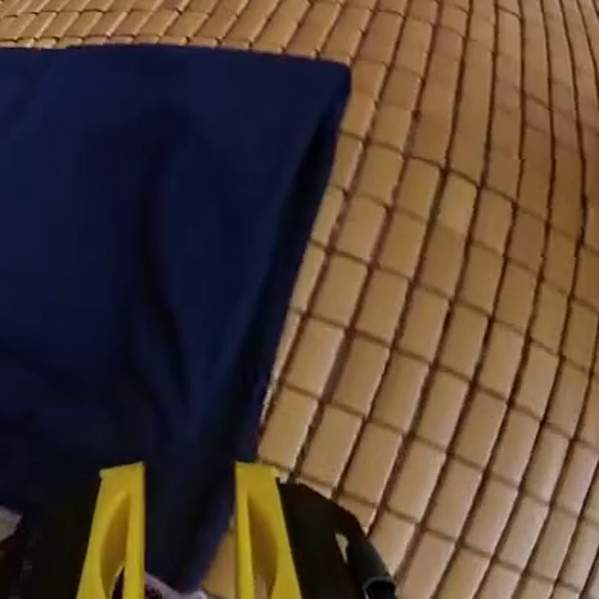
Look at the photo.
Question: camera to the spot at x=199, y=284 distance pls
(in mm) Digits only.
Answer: 207

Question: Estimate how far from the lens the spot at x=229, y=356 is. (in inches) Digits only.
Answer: 8.1

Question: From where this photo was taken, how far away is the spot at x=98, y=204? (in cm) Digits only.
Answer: 22.8

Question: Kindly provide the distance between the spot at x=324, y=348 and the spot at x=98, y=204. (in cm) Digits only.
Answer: 14.6

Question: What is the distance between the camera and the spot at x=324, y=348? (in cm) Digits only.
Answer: 22.3

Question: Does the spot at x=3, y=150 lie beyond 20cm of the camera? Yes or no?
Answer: yes

